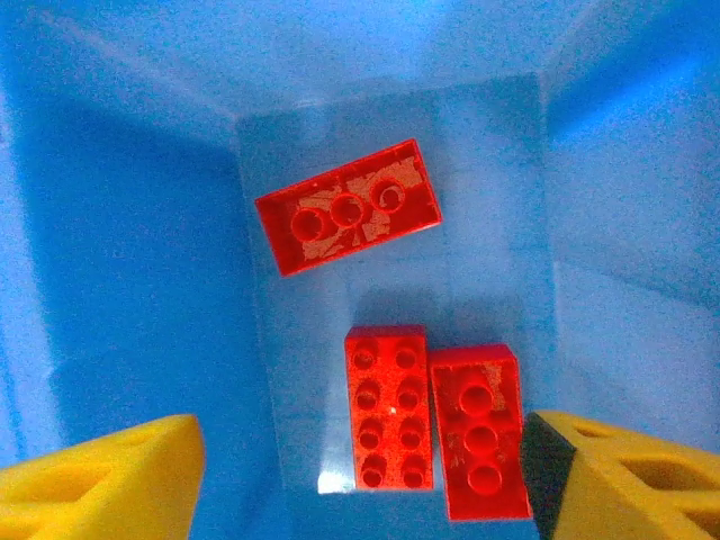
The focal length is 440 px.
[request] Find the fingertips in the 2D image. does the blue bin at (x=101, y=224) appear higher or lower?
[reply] Higher.
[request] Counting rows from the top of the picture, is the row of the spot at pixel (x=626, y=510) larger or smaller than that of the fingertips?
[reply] Larger.
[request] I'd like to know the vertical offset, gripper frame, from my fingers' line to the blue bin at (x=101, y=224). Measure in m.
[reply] Up 0.034m.
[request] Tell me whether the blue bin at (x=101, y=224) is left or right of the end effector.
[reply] Left.
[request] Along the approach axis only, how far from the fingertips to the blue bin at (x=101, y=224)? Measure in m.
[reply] Around 0.038m.
